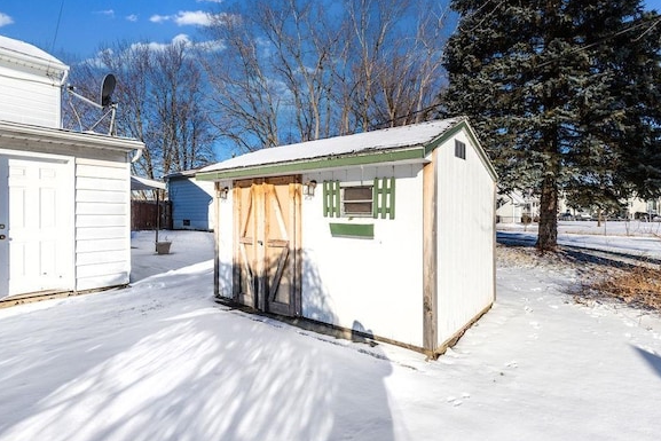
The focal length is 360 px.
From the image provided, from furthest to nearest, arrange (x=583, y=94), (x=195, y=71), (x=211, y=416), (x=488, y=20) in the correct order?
(x=195, y=71) > (x=488, y=20) > (x=583, y=94) > (x=211, y=416)

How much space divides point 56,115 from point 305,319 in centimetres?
848

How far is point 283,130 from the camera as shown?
69.8 ft

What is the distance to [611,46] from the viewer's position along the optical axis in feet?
27.8

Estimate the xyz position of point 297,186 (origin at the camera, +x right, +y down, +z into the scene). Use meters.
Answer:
(-0.43, -0.45, 4.77)

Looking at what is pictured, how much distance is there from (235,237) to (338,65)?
53.2ft

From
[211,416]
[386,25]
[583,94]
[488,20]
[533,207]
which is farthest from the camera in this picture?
[533,207]

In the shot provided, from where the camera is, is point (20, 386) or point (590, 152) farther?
point (590, 152)

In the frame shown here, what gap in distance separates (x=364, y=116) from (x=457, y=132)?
15895mm

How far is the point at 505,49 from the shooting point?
10033 millimetres

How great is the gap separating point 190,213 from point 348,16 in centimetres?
1315

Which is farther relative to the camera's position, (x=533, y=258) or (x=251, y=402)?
(x=533, y=258)

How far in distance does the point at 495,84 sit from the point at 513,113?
1000 mm

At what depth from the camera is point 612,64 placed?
8754 millimetres

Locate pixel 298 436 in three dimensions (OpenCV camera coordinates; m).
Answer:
(-0.21, 1.45, 2.43)

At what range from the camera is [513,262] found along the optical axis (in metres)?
9.37

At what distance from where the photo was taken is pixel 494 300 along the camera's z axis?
5761 mm

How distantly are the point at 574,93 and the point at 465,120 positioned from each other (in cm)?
664

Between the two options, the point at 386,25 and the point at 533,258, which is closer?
the point at 533,258

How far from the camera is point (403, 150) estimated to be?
350 centimetres

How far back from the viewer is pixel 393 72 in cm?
1865

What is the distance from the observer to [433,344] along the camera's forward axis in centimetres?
361

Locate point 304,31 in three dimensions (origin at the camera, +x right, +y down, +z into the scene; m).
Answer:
(-1.38, -9.95, 19.04)
